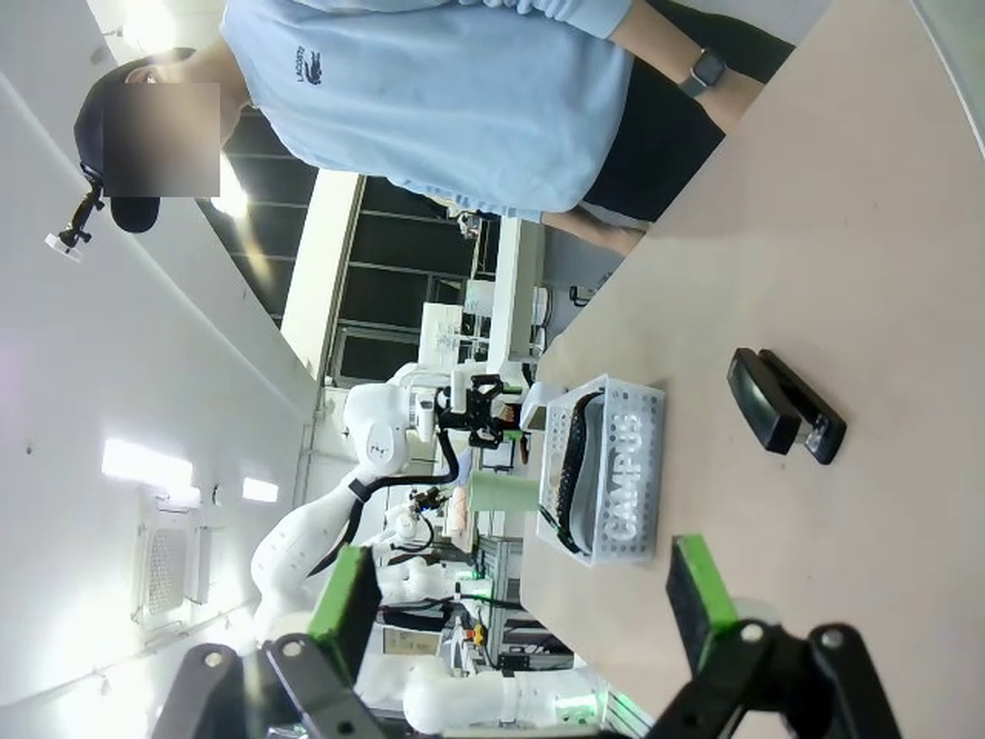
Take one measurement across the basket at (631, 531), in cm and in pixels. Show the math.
Real span ~ 20.5 cm
Edge pixels: (593, 564), (607, 375)
Span in pixels = sqrt((607 - 593)**2 + (564 - 375)**2) = 190 px
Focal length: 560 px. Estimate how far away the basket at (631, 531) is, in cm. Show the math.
Distance = focal length * real span / span in pixels = 560 * 20.5 / 190 = 60.4 cm
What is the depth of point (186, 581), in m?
2.94
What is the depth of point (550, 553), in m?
1.04
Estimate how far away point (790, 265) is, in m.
0.39
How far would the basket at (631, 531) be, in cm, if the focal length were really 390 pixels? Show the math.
Distance = focal length * real span / span in pixels = 390 * 20.5 / 190 = 42.1 cm
